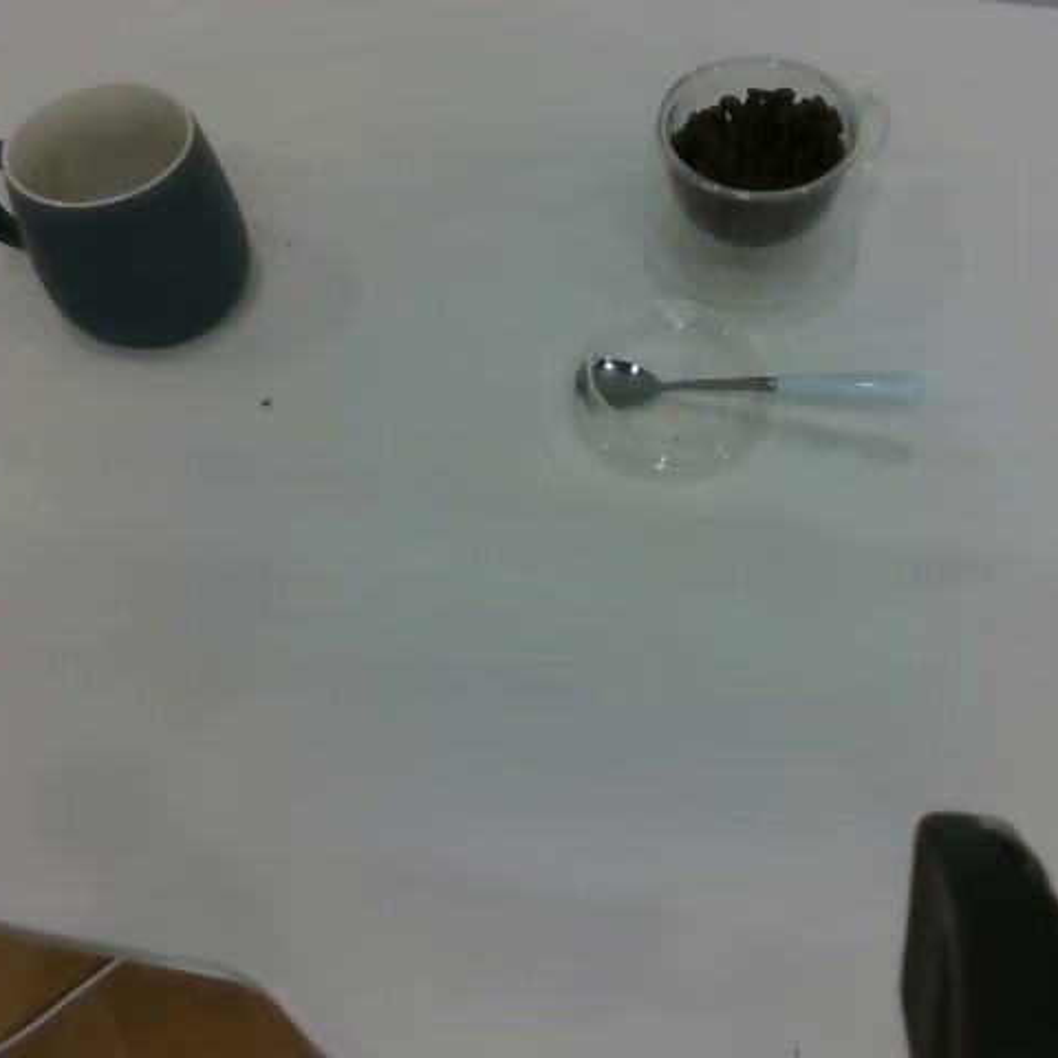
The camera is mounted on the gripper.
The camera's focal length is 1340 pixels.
the grey cup at (126, 232) span across = 9.0 centimetres
the grey cup at (126, 232) depth estimate = 54.5 centimetres
estimated 3D distance, the spoon at (750, 386) to the grey cup at (126, 232) = 26.6 centimetres
